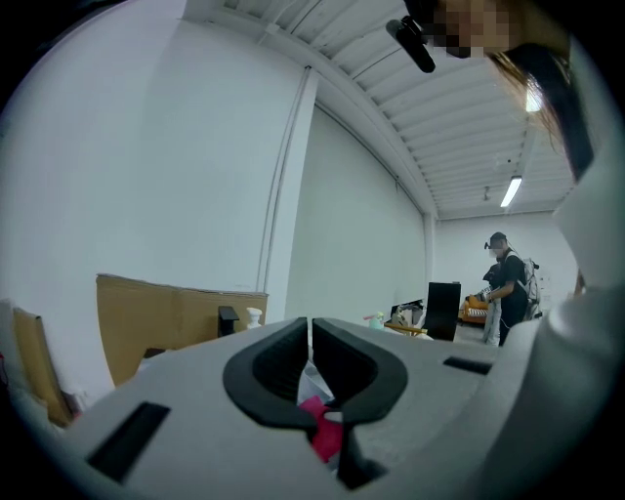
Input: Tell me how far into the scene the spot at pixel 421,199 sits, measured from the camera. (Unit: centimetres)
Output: Estimated at 268.3cm.
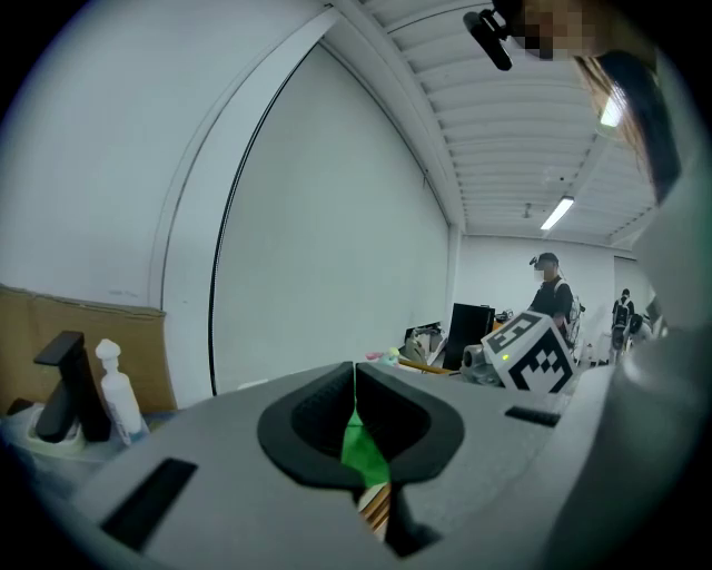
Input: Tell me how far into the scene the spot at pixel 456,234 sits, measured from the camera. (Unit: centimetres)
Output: Estimated at 327.9cm.
